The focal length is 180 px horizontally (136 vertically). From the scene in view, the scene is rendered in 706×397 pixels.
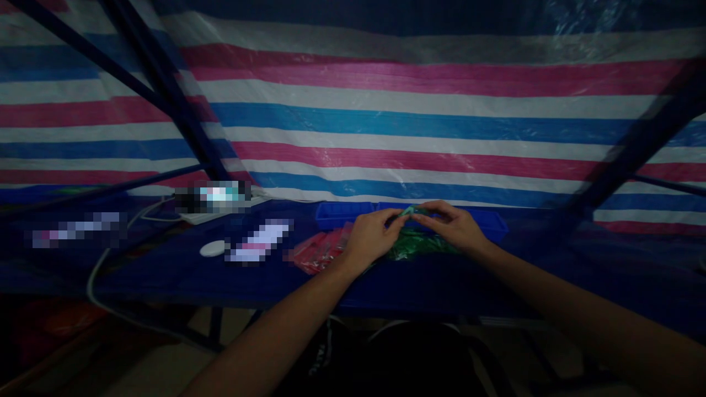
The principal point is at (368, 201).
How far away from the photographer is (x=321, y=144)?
20.12 inches

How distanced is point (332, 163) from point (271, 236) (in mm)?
314

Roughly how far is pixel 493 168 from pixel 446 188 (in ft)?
0.501

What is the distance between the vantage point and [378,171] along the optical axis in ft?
1.882

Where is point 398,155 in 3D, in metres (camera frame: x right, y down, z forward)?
(0.092, -0.187, 0.554)

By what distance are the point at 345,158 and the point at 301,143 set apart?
0.443 feet

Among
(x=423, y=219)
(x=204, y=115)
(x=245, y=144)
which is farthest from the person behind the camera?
(x=245, y=144)

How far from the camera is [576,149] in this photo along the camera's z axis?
483mm

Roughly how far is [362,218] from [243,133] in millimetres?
504

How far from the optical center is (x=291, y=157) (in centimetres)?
56.9

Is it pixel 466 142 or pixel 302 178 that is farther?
pixel 302 178

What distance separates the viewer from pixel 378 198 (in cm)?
61.0

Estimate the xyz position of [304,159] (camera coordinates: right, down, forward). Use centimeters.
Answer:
(-19.7, -17.0, 55.5)

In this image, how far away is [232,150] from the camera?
53.8 centimetres

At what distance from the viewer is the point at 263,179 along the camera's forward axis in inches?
25.21

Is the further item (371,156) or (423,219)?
(371,156)

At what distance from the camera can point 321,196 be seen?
25.32 inches

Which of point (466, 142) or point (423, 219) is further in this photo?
point (466, 142)

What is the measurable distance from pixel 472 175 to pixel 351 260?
0.524 meters

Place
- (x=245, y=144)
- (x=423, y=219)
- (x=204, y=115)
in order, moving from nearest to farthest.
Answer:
1. (x=423, y=219)
2. (x=204, y=115)
3. (x=245, y=144)

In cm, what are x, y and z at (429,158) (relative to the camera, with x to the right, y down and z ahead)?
(19.0, -17.5, 55.8)

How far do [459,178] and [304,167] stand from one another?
1.653 feet

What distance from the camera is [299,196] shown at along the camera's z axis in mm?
636
